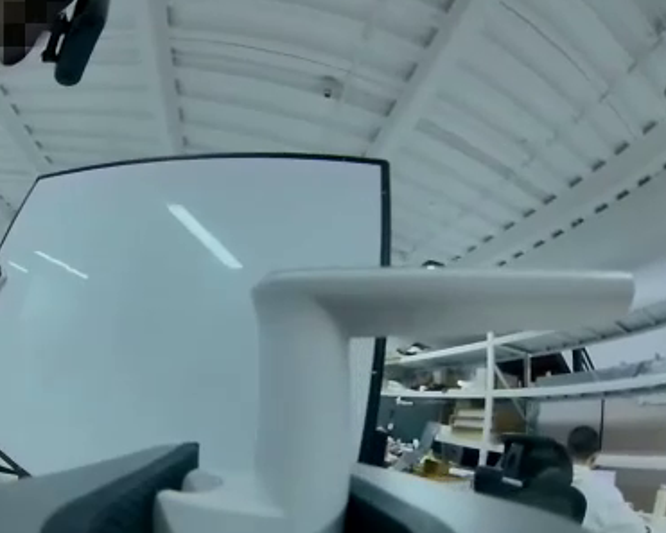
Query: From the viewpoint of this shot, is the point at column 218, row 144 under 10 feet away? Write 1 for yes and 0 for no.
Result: 1
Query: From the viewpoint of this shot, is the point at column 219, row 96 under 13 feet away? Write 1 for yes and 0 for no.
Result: 1
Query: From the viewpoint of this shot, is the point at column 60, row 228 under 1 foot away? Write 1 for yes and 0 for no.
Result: 0
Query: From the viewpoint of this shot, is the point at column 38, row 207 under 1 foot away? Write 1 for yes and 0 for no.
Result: 0
